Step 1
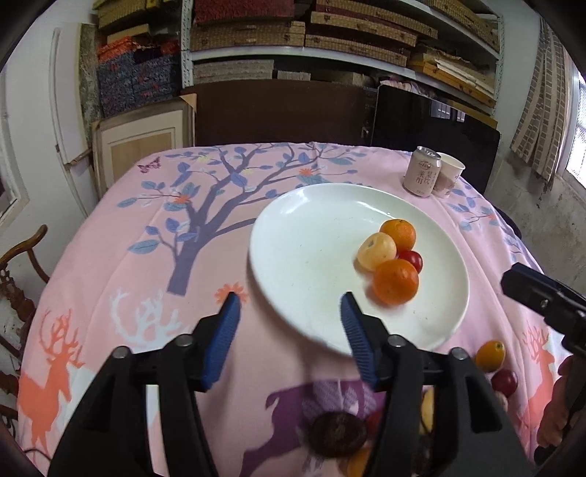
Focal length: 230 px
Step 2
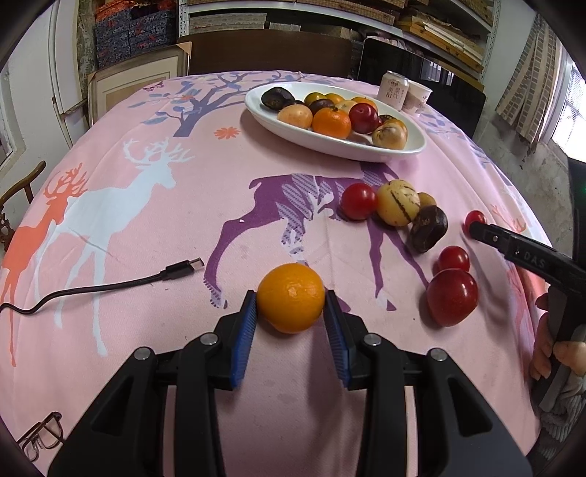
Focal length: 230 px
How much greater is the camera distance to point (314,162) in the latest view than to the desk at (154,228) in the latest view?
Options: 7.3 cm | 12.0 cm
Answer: 7.3 cm
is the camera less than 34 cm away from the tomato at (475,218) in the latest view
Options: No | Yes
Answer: Yes
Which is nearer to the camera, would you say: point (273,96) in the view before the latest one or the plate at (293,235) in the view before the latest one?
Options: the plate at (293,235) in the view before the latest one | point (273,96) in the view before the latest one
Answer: the plate at (293,235) in the view before the latest one
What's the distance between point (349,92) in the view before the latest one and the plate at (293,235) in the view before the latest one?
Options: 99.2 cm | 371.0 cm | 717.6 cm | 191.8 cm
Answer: 99.2 cm
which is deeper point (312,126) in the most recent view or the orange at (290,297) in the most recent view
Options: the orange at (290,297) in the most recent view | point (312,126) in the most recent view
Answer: point (312,126) in the most recent view
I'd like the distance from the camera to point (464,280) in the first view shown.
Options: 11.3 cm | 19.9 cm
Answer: 19.9 cm
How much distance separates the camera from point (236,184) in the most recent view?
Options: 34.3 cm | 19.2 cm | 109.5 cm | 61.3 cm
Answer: 19.2 cm
